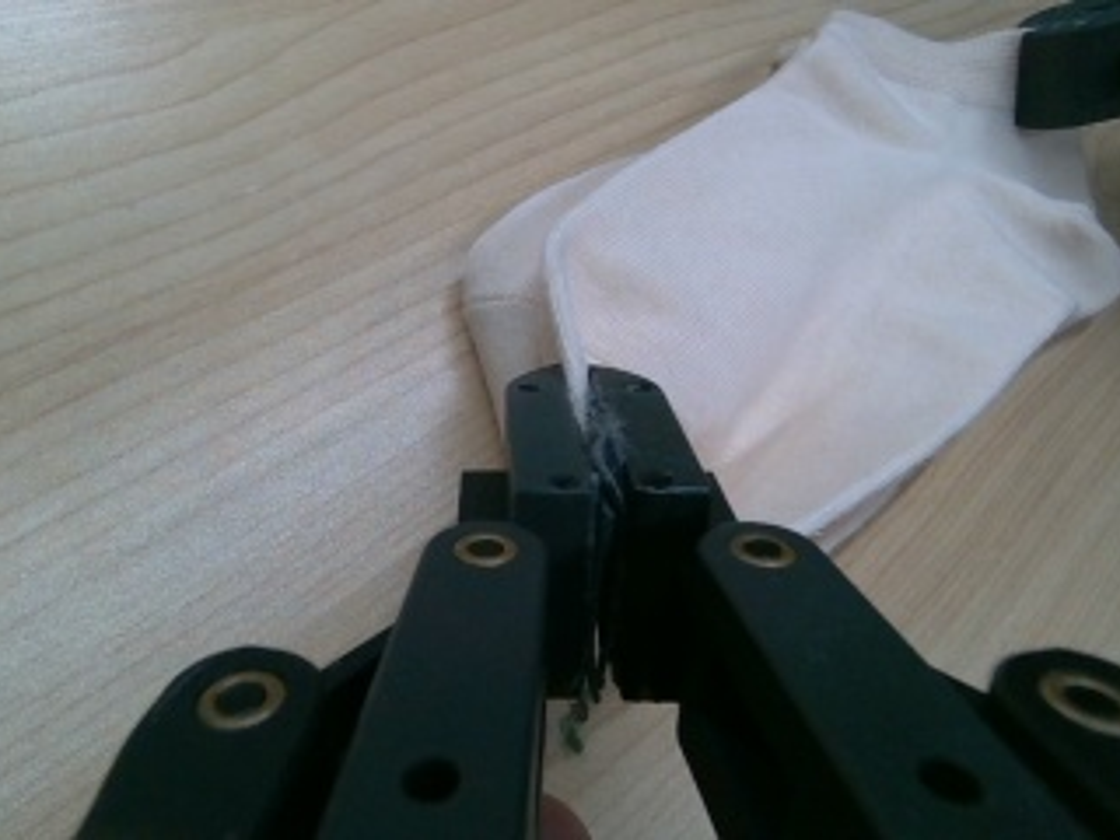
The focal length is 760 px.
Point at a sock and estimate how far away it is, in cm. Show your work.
Position in the image: (831, 260)
Edge pixels: (701, 124), (911, 472)
Size in pixels = sqrt((911 - 701)**2 + (472 - 124)**2) = 406 px
Actual size ~ 8.1 cm
Distance = focal length * actual size / size in pixels = 760 * 8.1 / 406 = 15.2 cm
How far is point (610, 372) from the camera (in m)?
0.10
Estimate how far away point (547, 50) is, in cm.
17.2
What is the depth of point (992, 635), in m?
0.14
